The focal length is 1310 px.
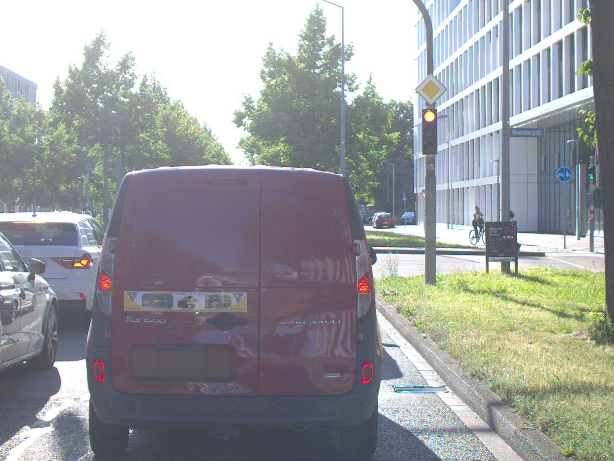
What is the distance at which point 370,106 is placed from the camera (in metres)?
66.2

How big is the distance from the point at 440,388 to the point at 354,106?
180 feet

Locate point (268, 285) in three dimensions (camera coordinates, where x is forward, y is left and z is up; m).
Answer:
(7.50, 0.22, -0.31)

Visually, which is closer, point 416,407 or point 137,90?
point 416,407

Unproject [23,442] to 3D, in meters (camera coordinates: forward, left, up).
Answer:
(8.51, 1.84, -1.36)

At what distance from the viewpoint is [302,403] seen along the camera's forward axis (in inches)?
293

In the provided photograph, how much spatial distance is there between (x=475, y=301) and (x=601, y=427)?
36.3 ft

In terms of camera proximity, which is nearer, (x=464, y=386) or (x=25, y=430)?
(x=25, y=430)

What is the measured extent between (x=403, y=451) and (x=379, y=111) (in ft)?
193

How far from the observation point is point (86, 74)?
226ft

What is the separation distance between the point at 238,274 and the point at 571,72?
6237 centimetres

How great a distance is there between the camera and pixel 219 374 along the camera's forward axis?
754cm

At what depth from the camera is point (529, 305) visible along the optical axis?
18.7 meters

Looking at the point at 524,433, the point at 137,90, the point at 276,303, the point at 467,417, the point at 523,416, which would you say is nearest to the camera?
the point at 276,303

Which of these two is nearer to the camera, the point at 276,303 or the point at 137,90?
the point at 276,303

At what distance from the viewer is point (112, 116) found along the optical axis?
225 ft

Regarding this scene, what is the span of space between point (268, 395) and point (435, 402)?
3582 mm

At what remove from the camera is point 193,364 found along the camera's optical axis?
7.50 meters

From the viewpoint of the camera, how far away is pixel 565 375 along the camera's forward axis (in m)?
10.9

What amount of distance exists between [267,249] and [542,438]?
2.25 m

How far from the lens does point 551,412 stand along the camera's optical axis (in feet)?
29.7

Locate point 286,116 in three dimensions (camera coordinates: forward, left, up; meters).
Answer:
(66.26, 1.06, 5.70)

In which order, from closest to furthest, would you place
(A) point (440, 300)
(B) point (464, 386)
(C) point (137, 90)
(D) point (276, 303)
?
(D) point (276, 303), (B) point (464, 386), (A) point (440, 300), (C) point (137, 90)
